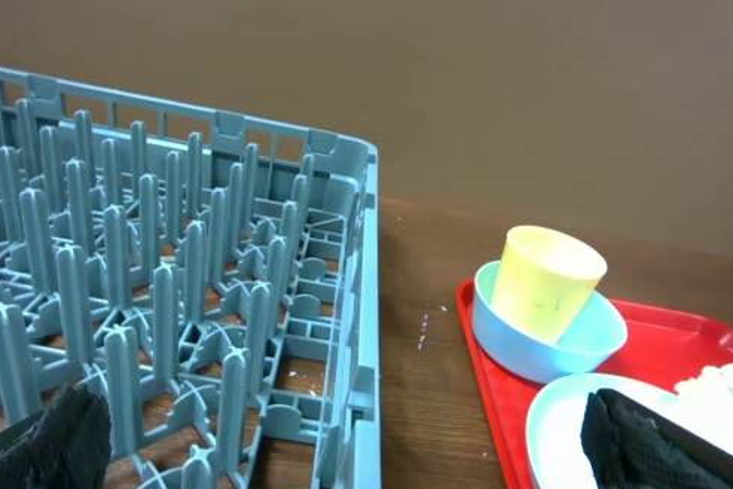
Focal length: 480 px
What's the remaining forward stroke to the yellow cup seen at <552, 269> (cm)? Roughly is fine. 23 centimetres
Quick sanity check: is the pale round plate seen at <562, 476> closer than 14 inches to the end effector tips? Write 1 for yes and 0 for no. 1
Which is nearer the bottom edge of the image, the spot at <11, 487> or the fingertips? The spot at <11, 487>
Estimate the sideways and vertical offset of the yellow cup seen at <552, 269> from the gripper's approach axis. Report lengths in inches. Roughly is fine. Right by 6 inches and down by 4 inches
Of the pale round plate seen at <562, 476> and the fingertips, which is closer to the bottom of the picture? The pale round plate seen at <562, 476>
